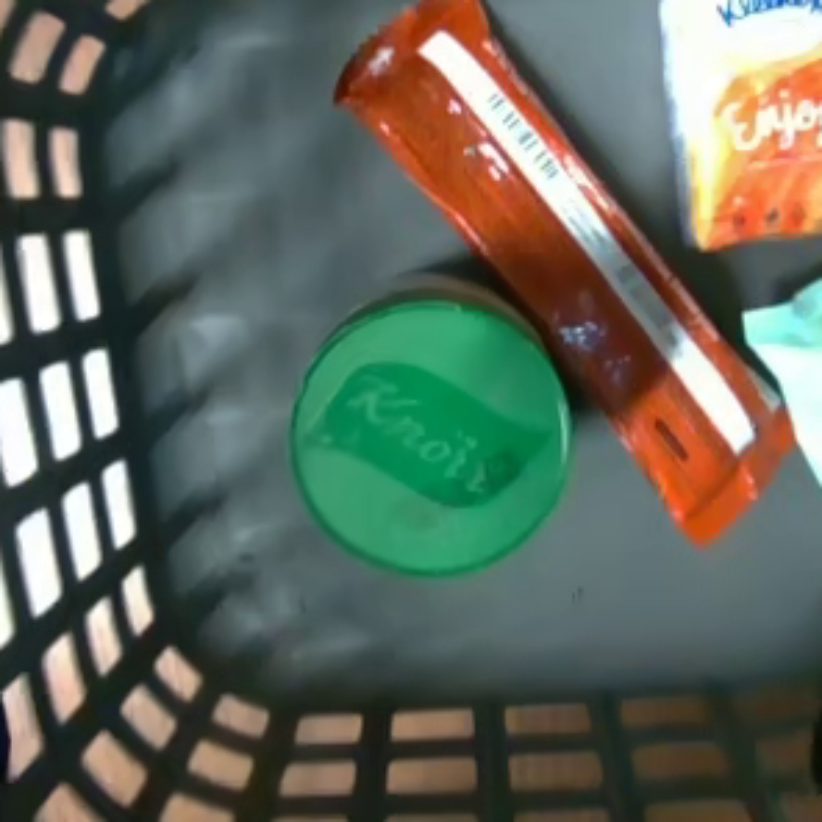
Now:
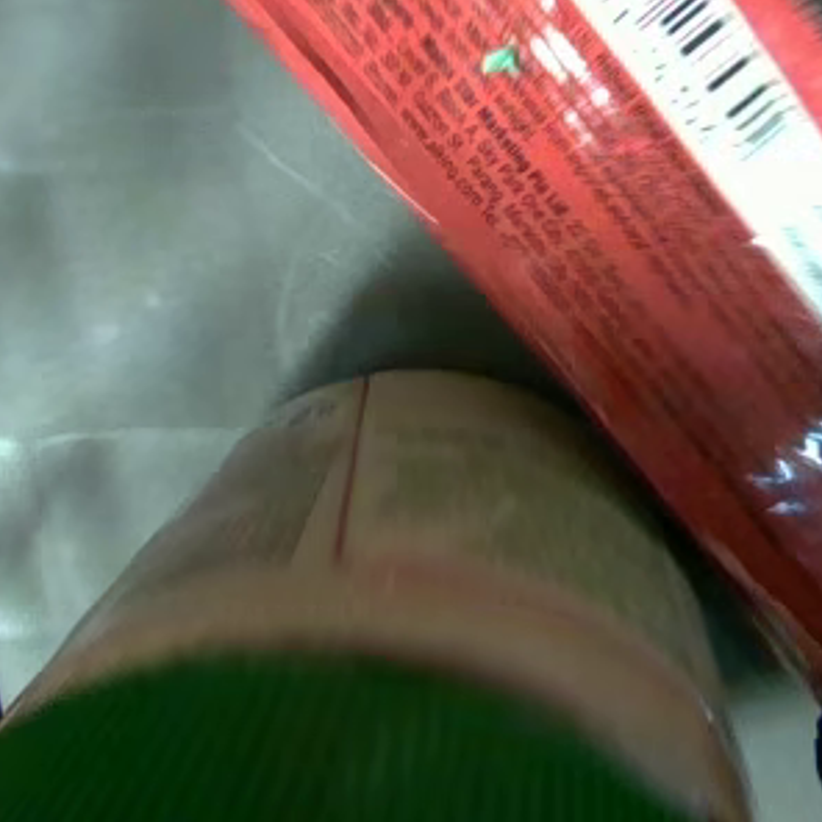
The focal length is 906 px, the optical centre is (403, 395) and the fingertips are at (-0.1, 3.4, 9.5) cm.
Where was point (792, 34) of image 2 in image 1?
[557, 144]
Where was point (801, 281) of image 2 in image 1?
[567, 224]
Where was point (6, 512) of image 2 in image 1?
[234, 354]
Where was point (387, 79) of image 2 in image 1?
[433, 156]
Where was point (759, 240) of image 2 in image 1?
[554, 210]
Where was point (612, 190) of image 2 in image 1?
[504, 199]
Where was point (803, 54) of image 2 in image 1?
[561, 150]
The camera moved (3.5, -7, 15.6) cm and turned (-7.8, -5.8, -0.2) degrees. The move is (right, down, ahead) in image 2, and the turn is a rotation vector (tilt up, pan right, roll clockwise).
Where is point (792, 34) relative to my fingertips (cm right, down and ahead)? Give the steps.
Match in image 1: (557, 144)
Lens distortion: small
Without the rotation = (557, 144) rotated by (7.8, 5.8, 0.2) degrees = (665, -2)
Shift in x = 665 - 792 = -127 px
Pixels from centre = 665 - 403 = 262 px
Depth = (focal length * move right - pixels from centre * move ahead) / shift = (906 * 3.5 - 262 * 15.6) / (-127) = (3171 - 4087.2) / (-127) = -916.2 / (-127) = 7.2 cm
Right of the camera = (x - centre x) * depth / focal length = (792 - 403) * 7.2 / 906 = 3.1 cm
Down from the camera = (y - centre y) * depth / focal length = (34 - 395) * 7.2 / 906 = -2.9 cm
Offset = (right, down, depth) - fingertips = (3.1, -2.9, 7.2) - (-0.1, 3.4, 9.5) = (3.2, -6.3, -2.3) cm
Is that point where the fingertips would close? no
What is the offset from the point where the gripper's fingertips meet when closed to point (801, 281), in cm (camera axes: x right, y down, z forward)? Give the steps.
Match in image 1: (567, 224)
Lens distortion: small
Without the rotation = (567, 224) rotated by (7.8, 5.8, 0.2) degrees = (673, 87)
Shift in y = 87 - 281 = -194 px
Pixels from centre = 87 - 395 = -308 px
Depth = (focal length * move down - pixels from centre * move ahead) / shift = (906 * (-7) - (-308) * 15.6) / (-194) = (-6342 - (-4804.8)) / (-194) = -1537.2 / (-194) = 7.9 cm
Right of the camera = (x - centre x) * depth / focal length = (801 - 403) * 7.9 / 906 = 3.5 cm
Down from the camera = (y - centre y) * depth / focal length = (281 - 395) * 7.9 / 906 = -1.0 cm
Offset = (right, down, depth) - fingertips = (3.5, -1.0, 7.9) - (-0.1, 3.4, 9.5) = (3.6, -4.4, -1.6) cm
Is that point where the fingertips would close? no
